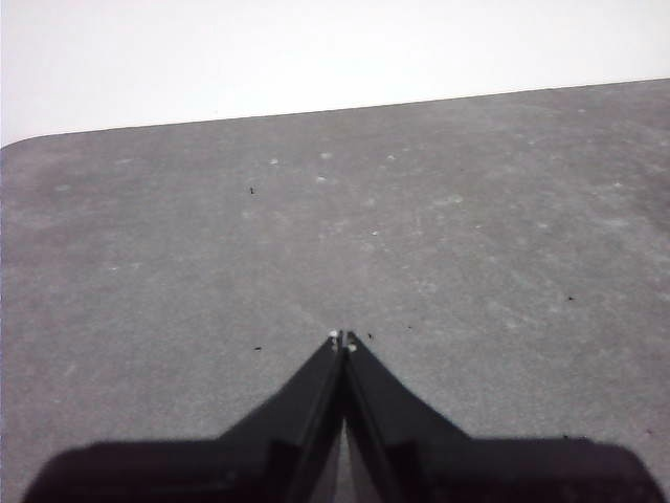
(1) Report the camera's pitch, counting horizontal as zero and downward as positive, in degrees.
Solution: Roughly 33 deg
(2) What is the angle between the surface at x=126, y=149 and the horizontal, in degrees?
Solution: Roughly 0 deg
